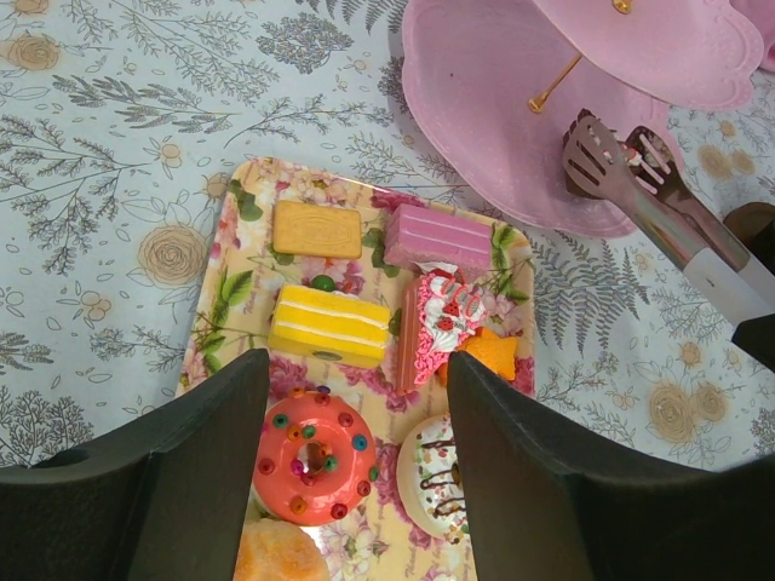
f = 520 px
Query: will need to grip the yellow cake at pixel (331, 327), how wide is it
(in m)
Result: 0.037 m
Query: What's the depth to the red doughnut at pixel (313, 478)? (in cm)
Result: 25.9 cm
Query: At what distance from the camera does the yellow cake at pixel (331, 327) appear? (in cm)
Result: 28.9 cm
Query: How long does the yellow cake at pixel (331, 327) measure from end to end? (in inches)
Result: 2.5 in
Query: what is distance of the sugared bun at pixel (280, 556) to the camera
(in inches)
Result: 9.4 in
